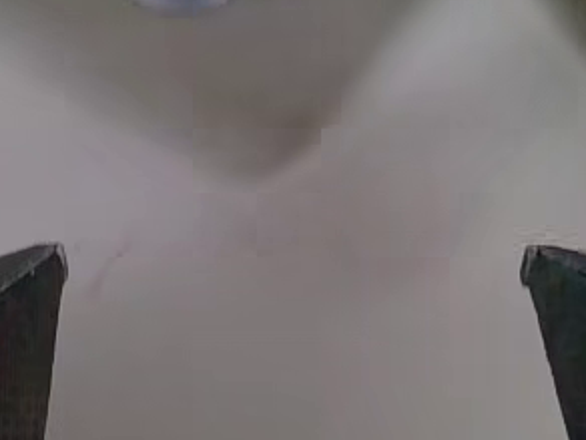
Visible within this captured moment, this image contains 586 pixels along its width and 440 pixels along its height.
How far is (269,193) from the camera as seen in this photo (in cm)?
20.7

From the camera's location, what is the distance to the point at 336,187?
213mm

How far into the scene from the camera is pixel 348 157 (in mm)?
220

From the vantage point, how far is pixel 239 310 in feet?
0.608

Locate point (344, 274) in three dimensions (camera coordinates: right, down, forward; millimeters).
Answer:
(12, 13, 197)

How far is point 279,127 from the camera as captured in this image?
22.0 centimetres

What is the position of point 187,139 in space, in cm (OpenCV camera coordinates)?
(-2.8, -2.2, 21.1)

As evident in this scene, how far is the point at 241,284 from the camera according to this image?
7.48 inches

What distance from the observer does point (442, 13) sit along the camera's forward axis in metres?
0.253

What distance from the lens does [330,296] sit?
7.56 inches

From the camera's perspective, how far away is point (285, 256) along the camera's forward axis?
197mm
